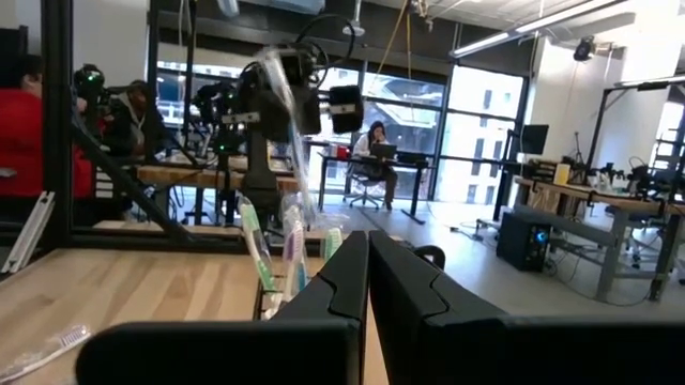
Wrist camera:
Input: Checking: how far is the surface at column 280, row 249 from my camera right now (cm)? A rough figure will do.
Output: 73cm
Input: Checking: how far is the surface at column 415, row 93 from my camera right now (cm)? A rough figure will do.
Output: 468cm
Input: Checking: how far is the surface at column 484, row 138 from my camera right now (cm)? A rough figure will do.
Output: 495cm
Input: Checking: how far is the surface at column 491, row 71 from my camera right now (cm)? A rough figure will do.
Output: 479cm
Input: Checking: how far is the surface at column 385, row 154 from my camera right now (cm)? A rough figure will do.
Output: 416cm
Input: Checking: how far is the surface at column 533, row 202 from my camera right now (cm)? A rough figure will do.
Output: 360cm
